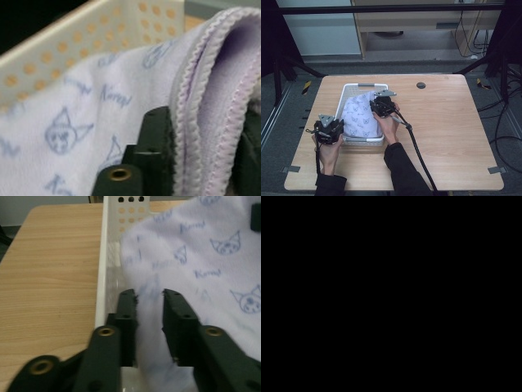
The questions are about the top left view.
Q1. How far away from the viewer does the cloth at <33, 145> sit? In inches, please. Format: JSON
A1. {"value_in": 6.0}

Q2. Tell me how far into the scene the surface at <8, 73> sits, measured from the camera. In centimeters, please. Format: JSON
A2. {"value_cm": 20.4}

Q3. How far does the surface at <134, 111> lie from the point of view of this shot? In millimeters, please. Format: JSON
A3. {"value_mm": 129}

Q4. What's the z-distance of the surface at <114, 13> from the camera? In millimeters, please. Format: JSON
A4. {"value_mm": 250}

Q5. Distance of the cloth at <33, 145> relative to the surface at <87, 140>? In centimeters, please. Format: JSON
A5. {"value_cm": 2.8}

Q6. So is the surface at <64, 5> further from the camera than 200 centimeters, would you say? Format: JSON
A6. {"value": false}

